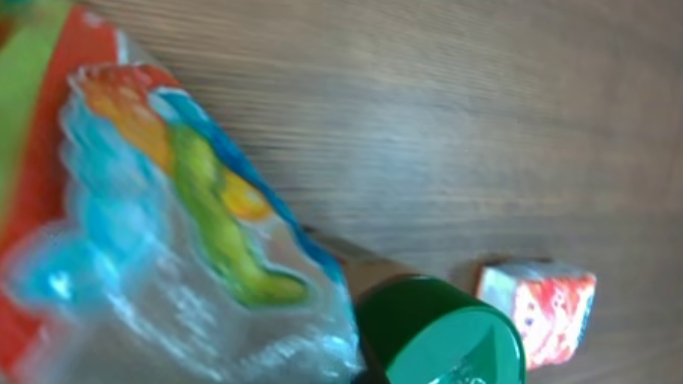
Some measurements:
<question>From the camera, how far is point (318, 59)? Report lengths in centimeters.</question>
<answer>Depth: 19.1 centimetres.</answer>
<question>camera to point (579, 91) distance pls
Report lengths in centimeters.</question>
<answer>Looks like 29.0 centimetres.</answer>
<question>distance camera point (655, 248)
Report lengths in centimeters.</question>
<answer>Maybe 38.1 centimetres.</answer>
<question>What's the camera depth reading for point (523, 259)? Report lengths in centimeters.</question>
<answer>Roughly 28.7 centimetres from the viewpoint.</answer>
